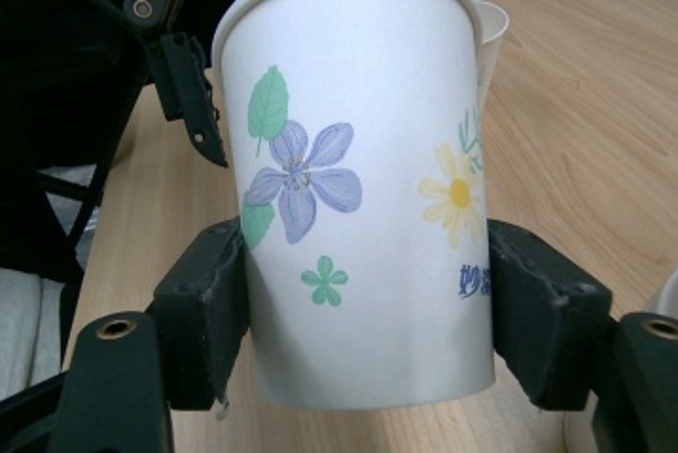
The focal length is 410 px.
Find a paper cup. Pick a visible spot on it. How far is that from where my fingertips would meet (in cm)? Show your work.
Where the fingertips would meet: at (361, 258), depth ≈ 11.2 cm
Paper cup: at (341, 71), depth ≈ 7.4 cm
Ahead = object depth - fingertip depth = 7.4 - 11.2 = -3.8 cm
Right of the fingertips ≈ -0.7 cm
Down from the fingertips ≈ -3.6 cm
Total distance = sqrt(ahead^2 + right^2 + down^2) = sqrt((-3.8)^2 + (-0.7)^2 + (-3.6)^2) = 5.3 cm
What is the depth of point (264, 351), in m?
0.084
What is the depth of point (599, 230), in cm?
24.5
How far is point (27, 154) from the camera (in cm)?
38.2
